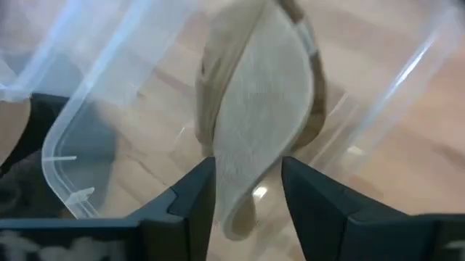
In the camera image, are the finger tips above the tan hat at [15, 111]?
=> no
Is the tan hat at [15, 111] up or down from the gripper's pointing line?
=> down
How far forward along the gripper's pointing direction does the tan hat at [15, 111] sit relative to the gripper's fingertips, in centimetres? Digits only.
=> 21.2
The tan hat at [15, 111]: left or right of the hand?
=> left
